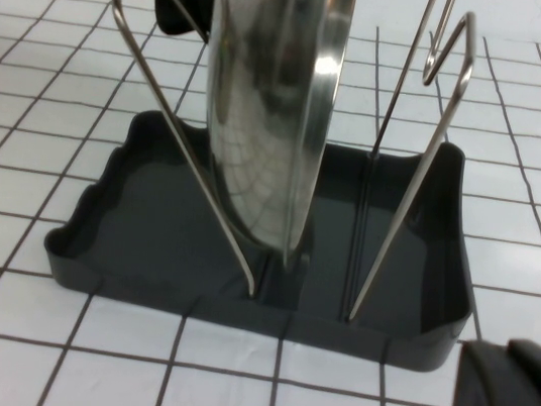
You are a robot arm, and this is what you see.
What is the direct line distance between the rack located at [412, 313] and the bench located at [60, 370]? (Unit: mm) 177 millimeters.
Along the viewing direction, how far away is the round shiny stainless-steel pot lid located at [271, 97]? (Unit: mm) 188 millimeters.
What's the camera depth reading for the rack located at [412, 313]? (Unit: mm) 322 millimeters.
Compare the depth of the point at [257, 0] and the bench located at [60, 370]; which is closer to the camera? The point at [257, 0].
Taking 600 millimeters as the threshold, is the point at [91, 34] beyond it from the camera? No.
